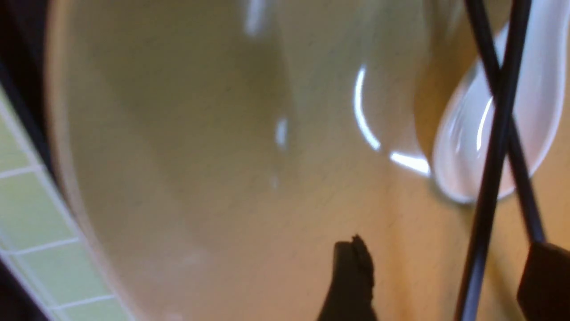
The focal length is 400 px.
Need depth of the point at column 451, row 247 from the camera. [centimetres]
Approx. 21.1 cm.
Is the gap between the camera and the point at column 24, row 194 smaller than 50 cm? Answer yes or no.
Yes.
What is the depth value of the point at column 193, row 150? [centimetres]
Approx. 15.4 cm.
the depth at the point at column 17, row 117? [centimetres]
Approx. 18.2 cm.
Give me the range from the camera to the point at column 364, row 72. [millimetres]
Approx. 165 mm.
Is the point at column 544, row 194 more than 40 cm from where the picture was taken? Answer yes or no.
No.
